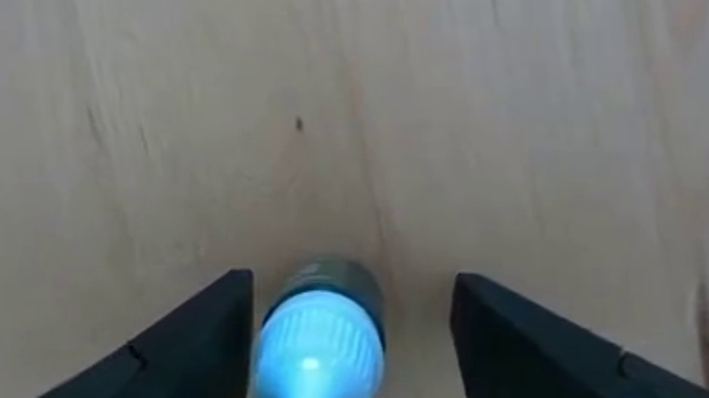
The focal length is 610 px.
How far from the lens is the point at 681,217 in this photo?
0.108 meters

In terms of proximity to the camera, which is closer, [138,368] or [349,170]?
[138,368]

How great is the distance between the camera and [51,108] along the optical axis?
0.355 feet

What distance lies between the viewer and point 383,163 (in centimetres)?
10.8

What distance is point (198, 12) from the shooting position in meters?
0.106

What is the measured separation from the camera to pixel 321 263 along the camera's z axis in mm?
109

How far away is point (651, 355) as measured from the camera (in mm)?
111

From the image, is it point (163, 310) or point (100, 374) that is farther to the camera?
point (163, 310)

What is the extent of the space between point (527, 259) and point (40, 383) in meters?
0.095

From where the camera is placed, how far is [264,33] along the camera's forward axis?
0.106 metres

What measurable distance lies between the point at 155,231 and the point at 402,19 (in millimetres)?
58

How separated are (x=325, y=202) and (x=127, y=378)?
5.2cm

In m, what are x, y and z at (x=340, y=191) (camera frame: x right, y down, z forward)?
(-0.003, -0.001, 0.109)

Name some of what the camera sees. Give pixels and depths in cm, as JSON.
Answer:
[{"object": "white cap", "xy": [319, 353], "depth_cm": 7.3}]

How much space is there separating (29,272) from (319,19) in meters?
0.072

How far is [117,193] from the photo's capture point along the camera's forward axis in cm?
11.0

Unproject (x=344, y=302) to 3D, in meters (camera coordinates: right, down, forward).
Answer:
(-0.002, 0.014, 0.084)
